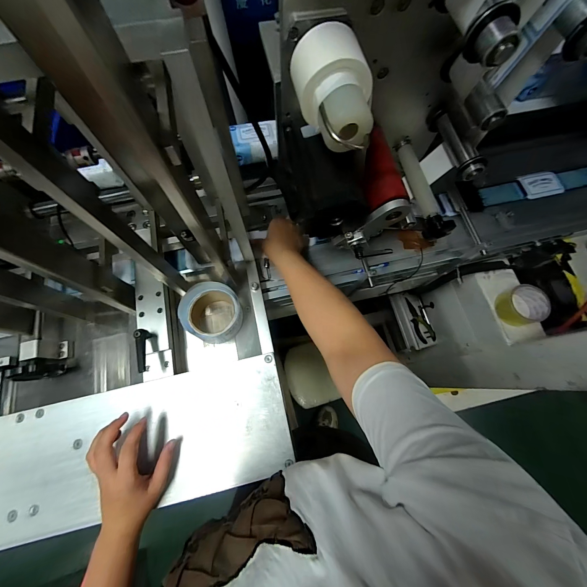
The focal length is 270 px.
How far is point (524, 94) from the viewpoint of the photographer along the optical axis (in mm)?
731

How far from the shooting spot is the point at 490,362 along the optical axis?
2.235 ft

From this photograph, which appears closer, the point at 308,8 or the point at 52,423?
the point at 308,8

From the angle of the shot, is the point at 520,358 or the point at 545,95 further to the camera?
the point at 545,95

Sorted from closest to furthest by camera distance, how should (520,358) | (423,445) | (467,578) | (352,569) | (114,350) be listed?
(467,578), (352,569), (423,445), (114,350), (520,358)

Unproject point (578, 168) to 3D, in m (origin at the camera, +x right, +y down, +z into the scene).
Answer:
(0.670, -0.293, 0.638)

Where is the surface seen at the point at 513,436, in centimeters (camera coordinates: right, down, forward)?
(113.8, 74.0, 140.8)

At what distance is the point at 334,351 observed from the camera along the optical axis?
0.36 meters

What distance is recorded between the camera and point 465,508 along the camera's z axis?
0.17 m

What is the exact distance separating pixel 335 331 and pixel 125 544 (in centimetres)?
36.8

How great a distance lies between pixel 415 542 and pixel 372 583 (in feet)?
0.12

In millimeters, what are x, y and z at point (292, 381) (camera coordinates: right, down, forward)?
(-6, 373, 1155)

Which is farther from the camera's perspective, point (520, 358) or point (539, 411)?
point (539, 411)

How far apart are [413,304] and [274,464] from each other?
71.1 centimetres

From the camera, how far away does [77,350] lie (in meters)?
0.51

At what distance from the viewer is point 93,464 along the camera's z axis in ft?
1.15

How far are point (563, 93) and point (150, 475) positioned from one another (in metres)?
1.47

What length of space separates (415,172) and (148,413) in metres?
0.60

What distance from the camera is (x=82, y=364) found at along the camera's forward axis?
1.654 ft

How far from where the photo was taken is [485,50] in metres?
0.23

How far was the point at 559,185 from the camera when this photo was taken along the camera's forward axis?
62.1 cm

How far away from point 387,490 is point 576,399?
1515mm

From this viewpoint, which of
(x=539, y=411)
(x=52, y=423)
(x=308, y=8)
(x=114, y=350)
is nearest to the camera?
(x=308, y=8)
